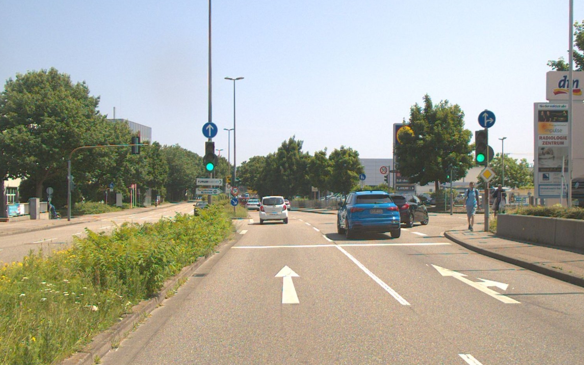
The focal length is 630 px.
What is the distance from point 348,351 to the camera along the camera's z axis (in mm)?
6210

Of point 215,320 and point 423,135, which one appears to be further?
point 423,135

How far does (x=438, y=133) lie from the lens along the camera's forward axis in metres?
47.0

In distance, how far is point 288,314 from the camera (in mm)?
8126

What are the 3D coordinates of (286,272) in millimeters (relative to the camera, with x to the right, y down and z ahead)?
(-98, 1706, 12493)

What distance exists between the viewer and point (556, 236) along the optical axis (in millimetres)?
16730

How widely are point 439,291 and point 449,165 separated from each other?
3517 centimetres

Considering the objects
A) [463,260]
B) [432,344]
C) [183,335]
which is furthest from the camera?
[463,260]

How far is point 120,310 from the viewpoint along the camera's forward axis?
747cm

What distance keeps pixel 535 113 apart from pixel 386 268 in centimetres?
994

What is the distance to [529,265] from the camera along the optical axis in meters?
13.4

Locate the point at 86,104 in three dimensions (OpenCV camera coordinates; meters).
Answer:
(-24.22, -8.74, 74.23)

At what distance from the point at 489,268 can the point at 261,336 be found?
747cm

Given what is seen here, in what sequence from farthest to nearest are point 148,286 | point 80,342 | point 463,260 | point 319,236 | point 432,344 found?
point 319,236 → point 463,260 → point 148,286 → point 432,344 → point 80,342

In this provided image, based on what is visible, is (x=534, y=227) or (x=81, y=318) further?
(x=534, y=227)

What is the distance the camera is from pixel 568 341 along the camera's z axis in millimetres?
6623

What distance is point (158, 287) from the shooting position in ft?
29.4

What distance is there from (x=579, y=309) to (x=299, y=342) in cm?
429

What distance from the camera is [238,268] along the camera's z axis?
43.5 feet

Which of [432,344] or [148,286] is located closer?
[432,344]

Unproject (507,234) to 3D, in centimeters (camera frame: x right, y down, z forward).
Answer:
(681, 156, 1995)

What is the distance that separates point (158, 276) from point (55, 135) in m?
62.5

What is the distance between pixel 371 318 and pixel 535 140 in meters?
14.4
